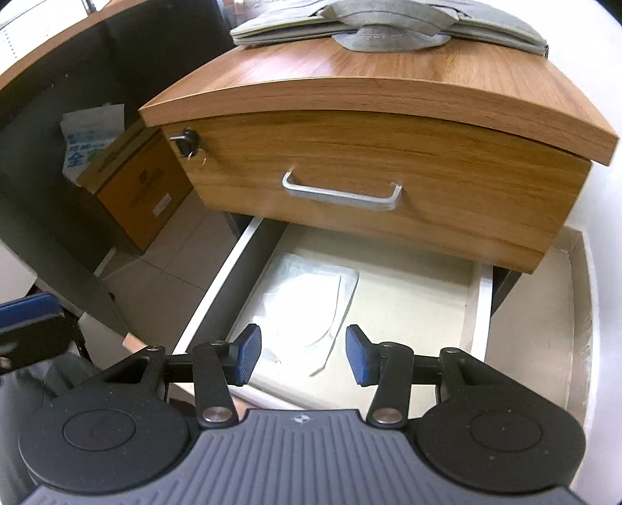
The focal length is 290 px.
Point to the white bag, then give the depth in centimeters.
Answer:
[91, 136], 93.6 centimeters

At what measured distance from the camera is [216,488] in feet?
0.128

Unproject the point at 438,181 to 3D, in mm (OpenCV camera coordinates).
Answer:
(113, -71, 214)

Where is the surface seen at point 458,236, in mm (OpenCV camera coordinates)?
(149, -31, 246)

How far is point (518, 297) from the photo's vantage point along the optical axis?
0.621 meters

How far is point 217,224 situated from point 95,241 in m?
0.640

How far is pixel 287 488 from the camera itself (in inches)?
1.58

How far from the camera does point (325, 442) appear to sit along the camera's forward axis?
0.052m

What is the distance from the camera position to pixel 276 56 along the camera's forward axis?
256 mm

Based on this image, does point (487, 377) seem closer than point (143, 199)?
Yes

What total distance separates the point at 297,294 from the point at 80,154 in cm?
112.9

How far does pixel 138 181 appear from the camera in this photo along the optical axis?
42.64 inches

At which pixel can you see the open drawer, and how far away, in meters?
(210,303), 0.401 meters

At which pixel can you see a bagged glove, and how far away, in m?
[311,307], 0.426 m

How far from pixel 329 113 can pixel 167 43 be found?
0.947m

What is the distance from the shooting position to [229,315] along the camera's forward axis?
17.16 inches

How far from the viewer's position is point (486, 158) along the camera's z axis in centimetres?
17.4

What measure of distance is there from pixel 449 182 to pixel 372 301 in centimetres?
23.1

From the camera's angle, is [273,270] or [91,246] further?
[91,246]

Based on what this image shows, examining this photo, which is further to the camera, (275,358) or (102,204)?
(102,204)
